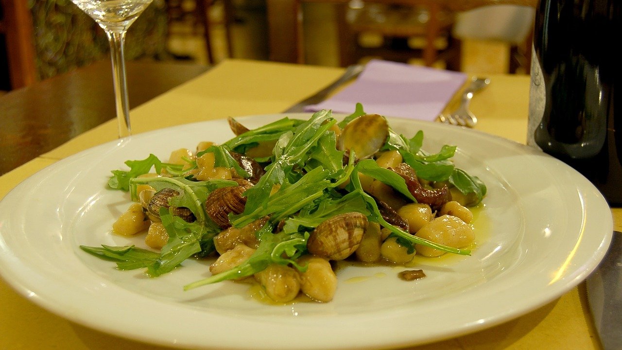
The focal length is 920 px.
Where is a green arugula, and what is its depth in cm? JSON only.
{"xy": [263, 256], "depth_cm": 46.3}
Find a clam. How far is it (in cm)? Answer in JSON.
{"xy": [337, 236], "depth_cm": 46.9}
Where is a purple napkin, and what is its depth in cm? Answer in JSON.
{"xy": [397, 91], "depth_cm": 78.4}
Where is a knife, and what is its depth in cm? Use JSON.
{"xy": [327, 90], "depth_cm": 78.2}
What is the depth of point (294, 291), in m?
0.459
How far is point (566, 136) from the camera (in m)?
0.574
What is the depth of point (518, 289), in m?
0.441
